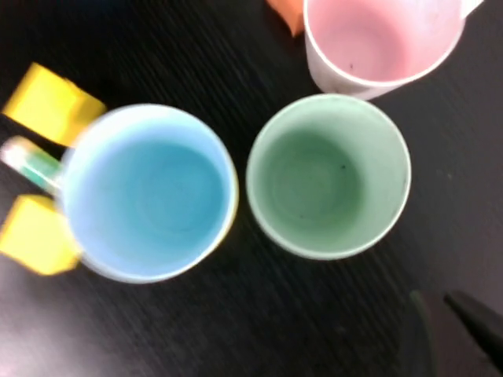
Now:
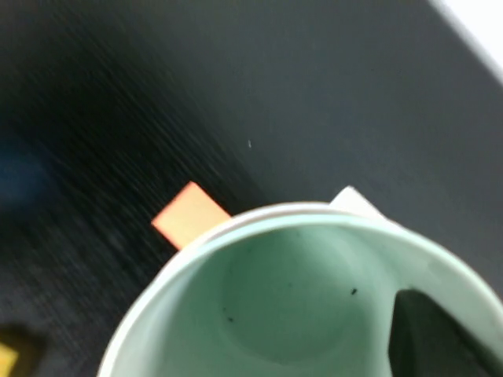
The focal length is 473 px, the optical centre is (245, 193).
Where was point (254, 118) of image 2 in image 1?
out of view
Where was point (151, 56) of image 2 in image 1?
out of view
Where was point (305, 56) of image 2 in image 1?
out of view
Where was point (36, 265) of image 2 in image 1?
[107, 28]
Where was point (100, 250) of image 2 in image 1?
[174, 18]
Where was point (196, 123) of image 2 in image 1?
out of view
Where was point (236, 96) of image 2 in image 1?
out of view
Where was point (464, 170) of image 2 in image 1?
out of view
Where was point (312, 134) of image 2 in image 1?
out of view
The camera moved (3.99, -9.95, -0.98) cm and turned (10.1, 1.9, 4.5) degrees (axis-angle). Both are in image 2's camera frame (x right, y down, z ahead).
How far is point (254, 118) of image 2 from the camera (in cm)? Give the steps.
Same point in image 1: out of view, so can't triangulate
Estimated depth ≈ 37.2 cm
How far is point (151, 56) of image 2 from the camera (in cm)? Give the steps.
Same point in image 1: out of view, so can't triangulate
Estimated depth ≈ 37.9 cm
